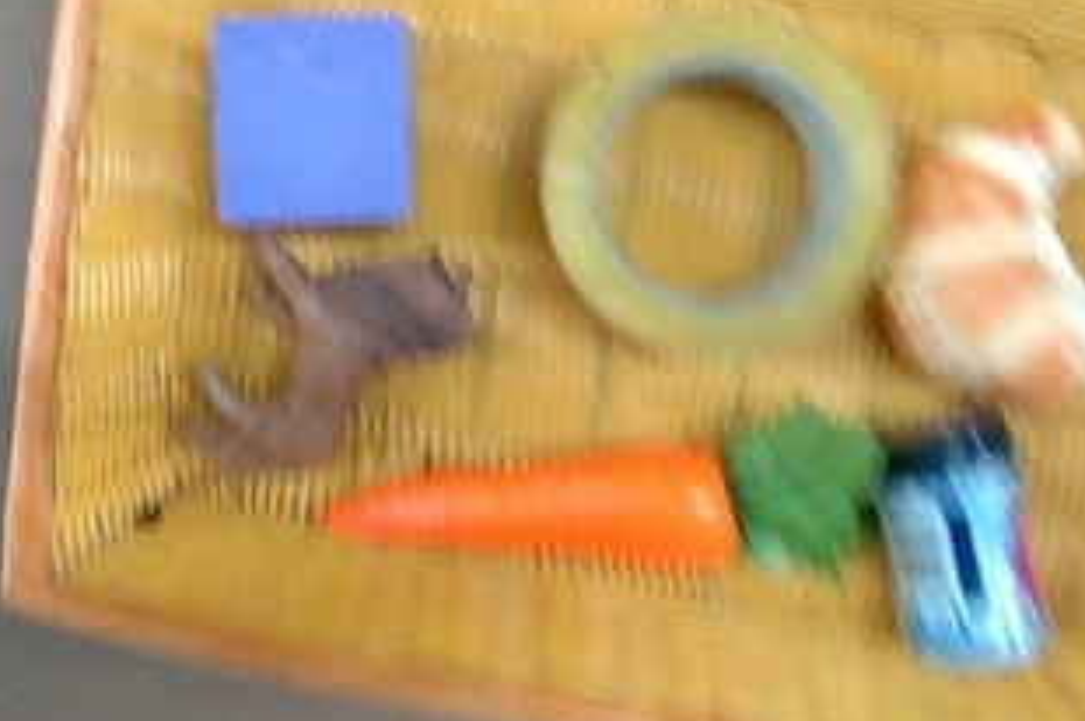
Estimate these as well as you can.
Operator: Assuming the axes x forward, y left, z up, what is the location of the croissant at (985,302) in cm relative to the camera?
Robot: (43.3, -15.2, 2.5)
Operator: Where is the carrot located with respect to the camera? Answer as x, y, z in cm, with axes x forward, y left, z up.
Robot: (45.7, -3.5, -4.2)
